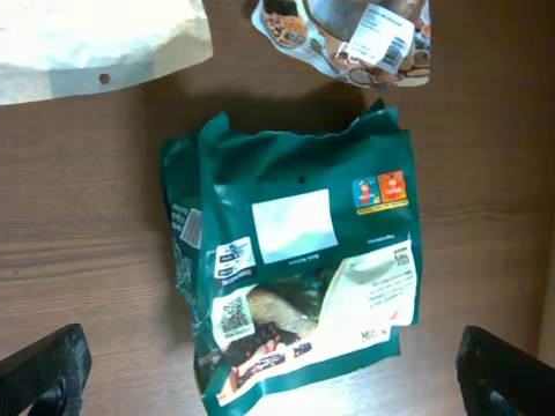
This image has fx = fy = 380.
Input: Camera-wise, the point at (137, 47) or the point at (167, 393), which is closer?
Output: The point at (137, 47)
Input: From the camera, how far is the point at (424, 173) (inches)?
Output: 15.2 in
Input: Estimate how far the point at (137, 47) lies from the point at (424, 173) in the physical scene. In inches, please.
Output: 11.4 in
